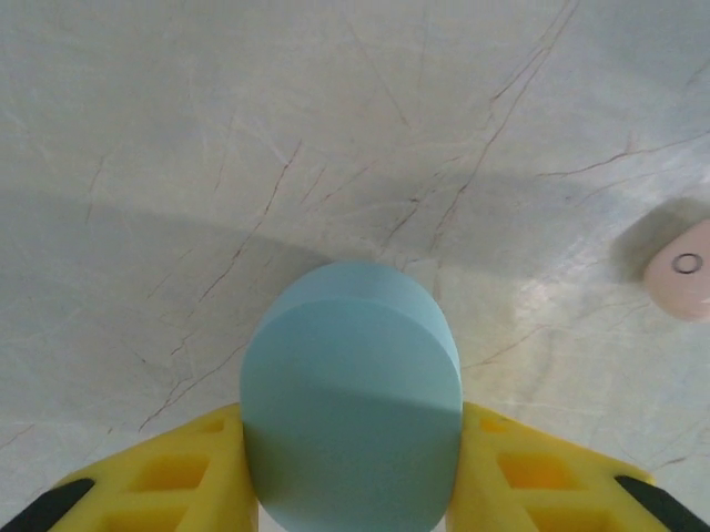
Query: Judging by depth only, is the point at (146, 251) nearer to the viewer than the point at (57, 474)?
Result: yes
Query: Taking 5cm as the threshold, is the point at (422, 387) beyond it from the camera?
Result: yes
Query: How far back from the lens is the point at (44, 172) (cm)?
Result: 9.5cm
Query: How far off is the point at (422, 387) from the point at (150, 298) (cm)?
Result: 6.8cm
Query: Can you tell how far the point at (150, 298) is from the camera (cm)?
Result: 10.3cm
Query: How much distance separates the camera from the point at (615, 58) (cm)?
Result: 7.6cm
